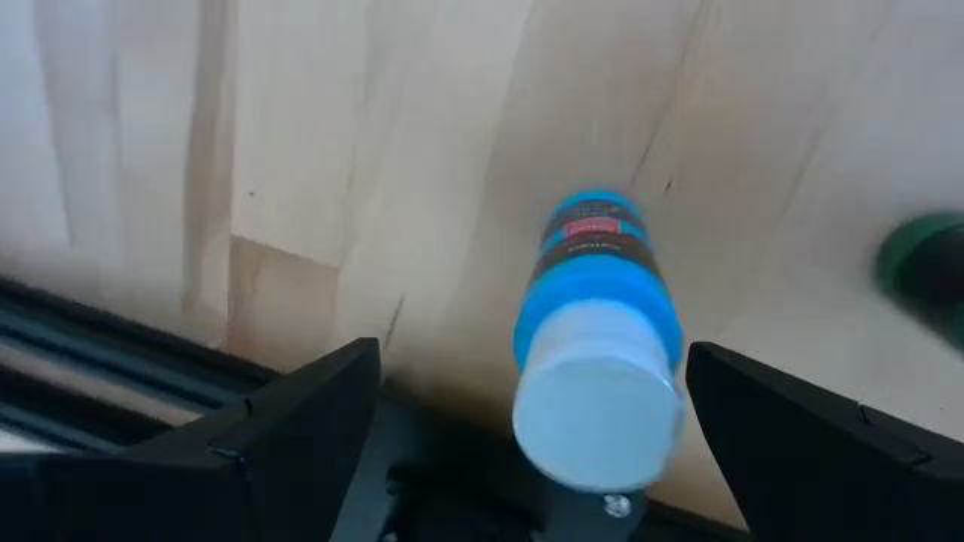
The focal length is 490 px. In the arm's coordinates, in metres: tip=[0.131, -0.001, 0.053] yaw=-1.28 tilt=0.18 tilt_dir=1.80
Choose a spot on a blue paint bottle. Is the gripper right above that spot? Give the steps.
Blue paint bottle: pixel (592, 279)
Where the gripper would land: (531, 360)
Error right in the picture ≈ 0.012 m
Error up in the picture ≈ 0.023 m
Picture right, in the arm's axes = (cos(yaw), sin(yaw)) = (cos(-1.28), sin(-1.28)) = (0.287, -0.958)
Picture up, in the arm's axes = (-sin(yaw), cos(yaw)) = (0.958, 0.287)
Move = error right × picture right + error up × picture up = 0.012 × (0.287, -0.958) + 0.023 × (0.958, 0.287) = (0.025, -0.005) m
Goal = tip + move = (0.131, -0.001) + (0.025, -0.005) = (0.156, -0.006) m
Length of the move = √(0.025² + (-0.005)²) = 0.025 m
Lined up (within 0.02 m)? 0.025 ≥ 0.02, so no
